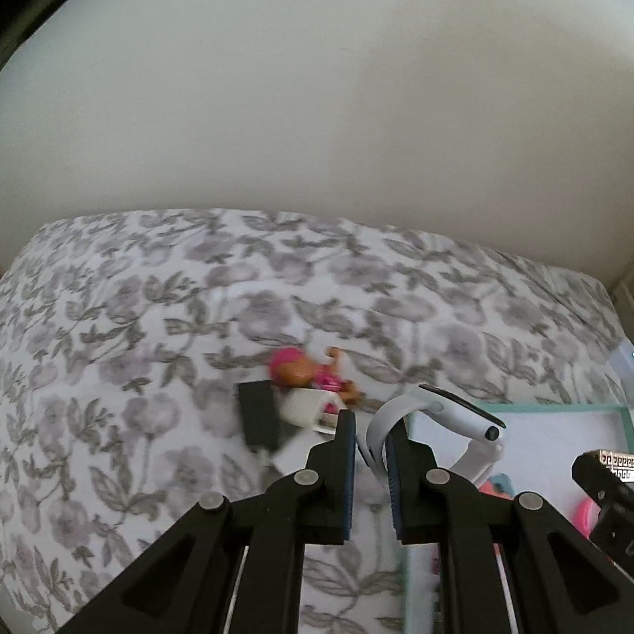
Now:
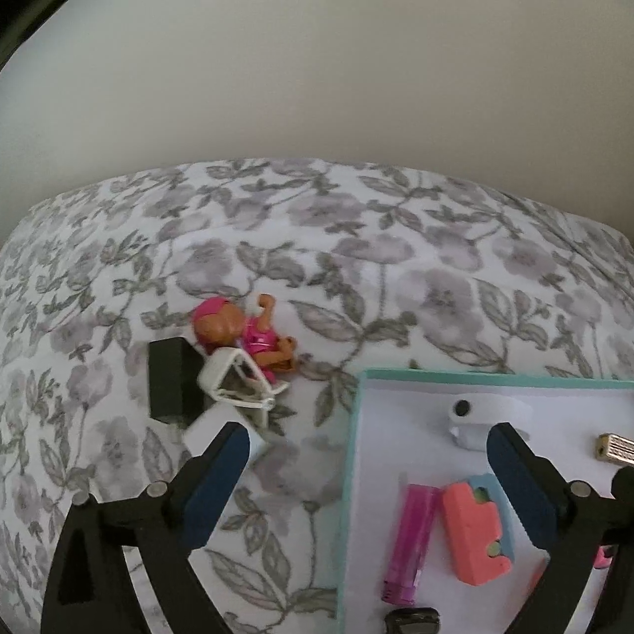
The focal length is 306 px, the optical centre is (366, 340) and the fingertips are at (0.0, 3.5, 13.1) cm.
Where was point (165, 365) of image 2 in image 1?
[256, 403]
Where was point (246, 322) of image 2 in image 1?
[319, 368]
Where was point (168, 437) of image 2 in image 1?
[250, 462]
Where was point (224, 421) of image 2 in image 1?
[310, 442]
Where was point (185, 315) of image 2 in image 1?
[251, 358]
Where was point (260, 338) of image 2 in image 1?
[331, 381]
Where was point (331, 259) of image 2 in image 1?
[375, 317]
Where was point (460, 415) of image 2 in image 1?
[491, 439]
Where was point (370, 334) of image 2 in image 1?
[408, 377]
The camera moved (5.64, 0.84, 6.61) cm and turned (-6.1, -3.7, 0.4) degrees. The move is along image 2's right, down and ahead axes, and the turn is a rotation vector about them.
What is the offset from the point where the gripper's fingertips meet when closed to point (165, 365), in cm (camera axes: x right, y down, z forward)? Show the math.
In image 1: (256, 403)
Lens distortion: too large to triangulate
Estimated depth ≈ 16.0 cm
Right of the camera ≈ -12.5 cm
Down from the camera ≈ 1.6 cm
From the fingertips = (right, down, depth) − fingertips = (-12.5, 1.6, 16.0) − (0.0, 3.5, 13.1) = (-12.5, -1.9, 2.9) cm
Between the fingers? no
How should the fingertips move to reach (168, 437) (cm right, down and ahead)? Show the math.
In image 1: (250, 462)
Lens distortion: too large to triangulate
Estimated depth ≈ 17.5 cm
Right of the camera ≈ -14.0 cm
Down from the camera ≈ 6.8 cm
From the fingertips = (right, down, depth) − fingertips = (-14.0, 6.8, 17.5) − (0.0, 3.5, 13.1) = (-14.0, 3.3, 4.4) cm
Between the fingers? no
